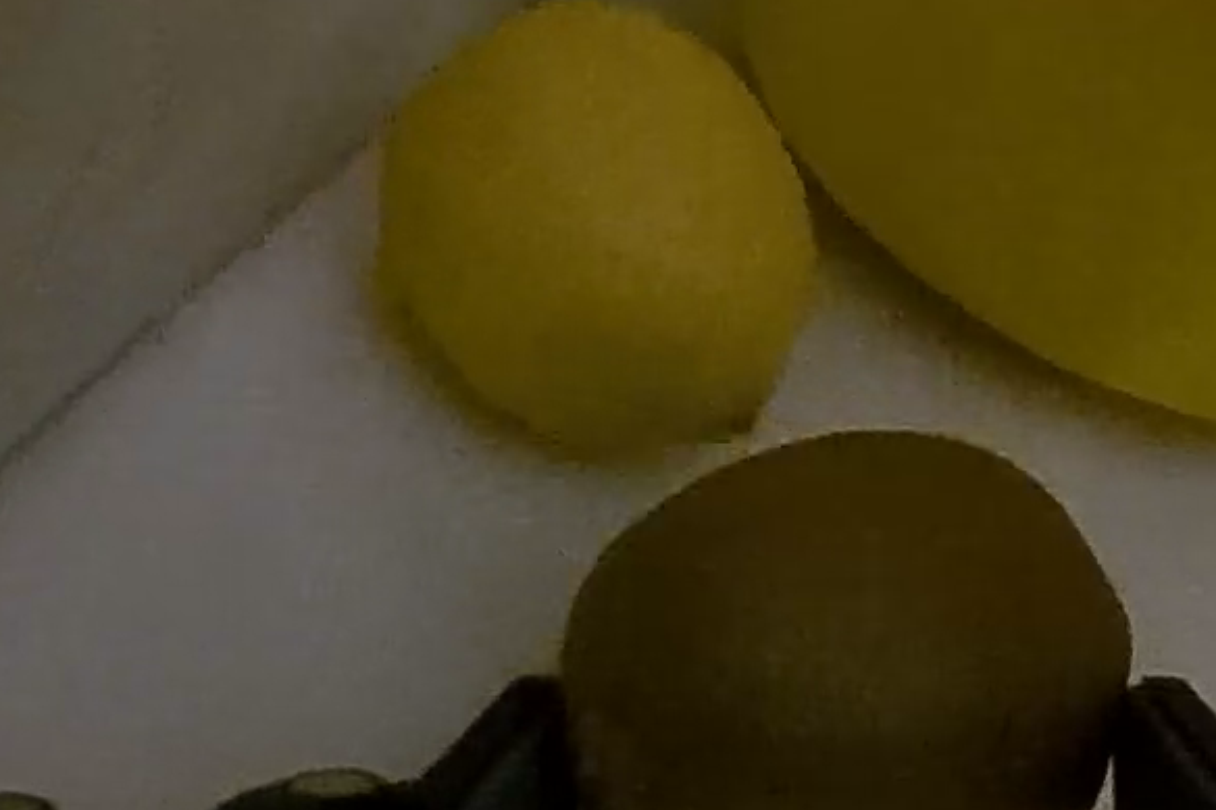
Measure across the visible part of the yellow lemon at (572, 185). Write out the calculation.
Physical size ~ 5.9 cm
Opposite edges: (518, 12), (658, 457)
Size in the image = sqrt((658 - 518)**2 + (457 - 12)**2) = 467 px
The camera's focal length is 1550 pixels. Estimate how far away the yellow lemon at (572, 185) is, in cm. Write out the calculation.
Depth = focal length * physical size / size in the image = 1550 * 5.9 / 467 = 19.6 cm
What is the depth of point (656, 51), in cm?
19.2
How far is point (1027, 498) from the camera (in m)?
0.147
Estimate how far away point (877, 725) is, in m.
0.128
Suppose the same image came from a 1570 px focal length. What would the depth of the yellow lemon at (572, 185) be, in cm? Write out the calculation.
Depth = focal length * physical size / size in the image = 1570 * 5.9 / 467 = 19.8 cm
